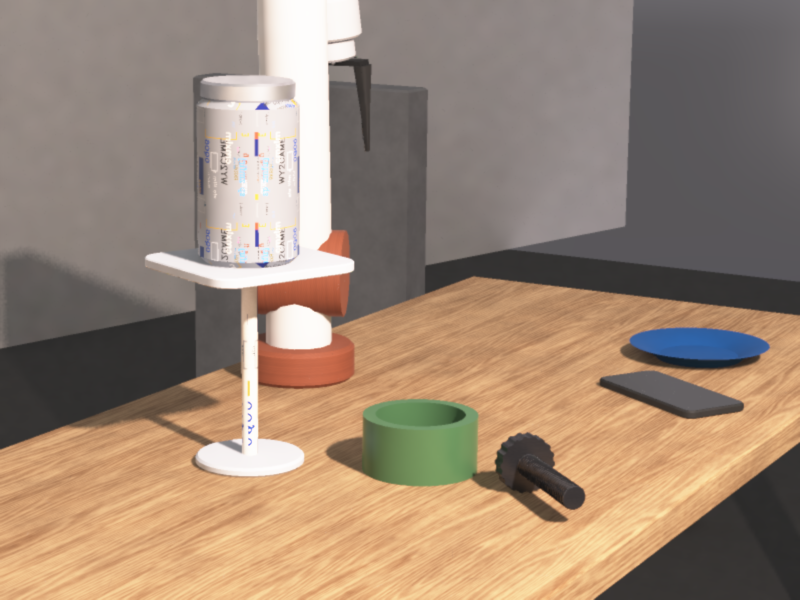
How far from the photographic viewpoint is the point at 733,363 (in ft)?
6.610

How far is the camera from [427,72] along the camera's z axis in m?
6.537

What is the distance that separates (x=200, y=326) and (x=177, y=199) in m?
2.457

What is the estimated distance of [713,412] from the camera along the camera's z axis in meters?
1.824

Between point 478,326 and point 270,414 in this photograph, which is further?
point 478,326

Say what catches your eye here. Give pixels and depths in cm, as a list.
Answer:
- bolt (535, 470): 155.1 cm

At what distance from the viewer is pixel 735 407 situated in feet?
6.027

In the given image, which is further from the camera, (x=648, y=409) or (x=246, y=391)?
(x=648, y=409)

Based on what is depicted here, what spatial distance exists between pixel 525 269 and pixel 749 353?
4.604 meters

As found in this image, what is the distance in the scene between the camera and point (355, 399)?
6.136 feet

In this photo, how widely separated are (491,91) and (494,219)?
0.455m

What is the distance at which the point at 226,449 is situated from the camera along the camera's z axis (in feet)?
5.490

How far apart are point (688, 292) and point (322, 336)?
4.475 metres

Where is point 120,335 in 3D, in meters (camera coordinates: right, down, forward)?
(-0.799, 0.102, 5.602)

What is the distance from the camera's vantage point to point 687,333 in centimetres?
210.6

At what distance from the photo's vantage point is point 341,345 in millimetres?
1936

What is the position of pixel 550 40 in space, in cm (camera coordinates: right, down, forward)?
(53.7, -92.6, 698.5)

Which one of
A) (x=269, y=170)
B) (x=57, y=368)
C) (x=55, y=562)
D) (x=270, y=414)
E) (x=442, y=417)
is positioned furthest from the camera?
(x=57, y=368)
